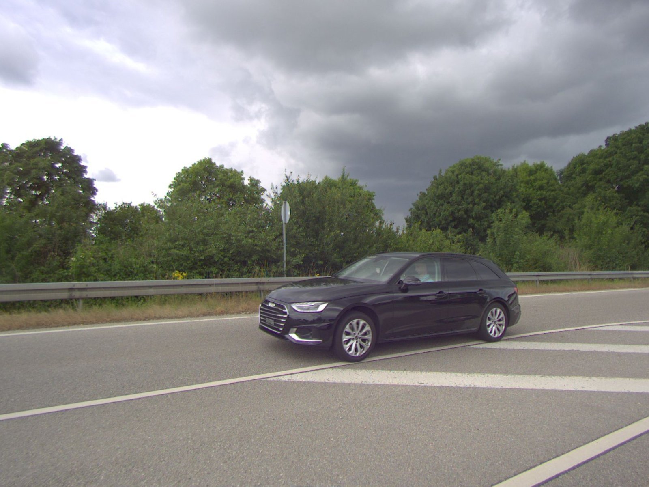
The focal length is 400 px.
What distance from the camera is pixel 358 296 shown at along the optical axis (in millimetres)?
5647

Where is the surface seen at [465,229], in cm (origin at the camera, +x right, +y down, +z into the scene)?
(1169, -114, 3370)

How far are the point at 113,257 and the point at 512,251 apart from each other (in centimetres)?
1648

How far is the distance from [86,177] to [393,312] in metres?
29.0

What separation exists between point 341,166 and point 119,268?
7128mm

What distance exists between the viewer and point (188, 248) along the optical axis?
11.0 metres

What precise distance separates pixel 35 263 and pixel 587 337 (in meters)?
11.6

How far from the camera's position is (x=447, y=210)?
113 ft

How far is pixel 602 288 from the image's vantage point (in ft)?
53.5

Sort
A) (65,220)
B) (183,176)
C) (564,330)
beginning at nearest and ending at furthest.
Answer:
1. (564,330)
2. (65,220)
3. (183,176)

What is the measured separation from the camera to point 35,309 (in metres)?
8.49

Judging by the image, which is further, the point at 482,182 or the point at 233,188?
the point at 482,182

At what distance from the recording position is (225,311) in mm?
8781

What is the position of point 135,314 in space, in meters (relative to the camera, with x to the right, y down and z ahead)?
(-3.78, 1.36, 7.82)

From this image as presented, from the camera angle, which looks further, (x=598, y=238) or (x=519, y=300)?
(x=598, y=238)

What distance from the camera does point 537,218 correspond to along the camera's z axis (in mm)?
41185

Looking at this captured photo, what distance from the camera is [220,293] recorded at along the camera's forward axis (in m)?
11.1

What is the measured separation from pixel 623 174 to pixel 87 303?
39.1m

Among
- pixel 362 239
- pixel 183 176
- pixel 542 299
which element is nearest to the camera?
pixel 542 299

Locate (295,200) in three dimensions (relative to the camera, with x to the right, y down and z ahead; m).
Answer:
(-1.01, -1.40, 13.58)

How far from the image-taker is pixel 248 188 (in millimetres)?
32822

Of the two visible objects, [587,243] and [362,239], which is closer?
[362,239]

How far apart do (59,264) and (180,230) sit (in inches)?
128
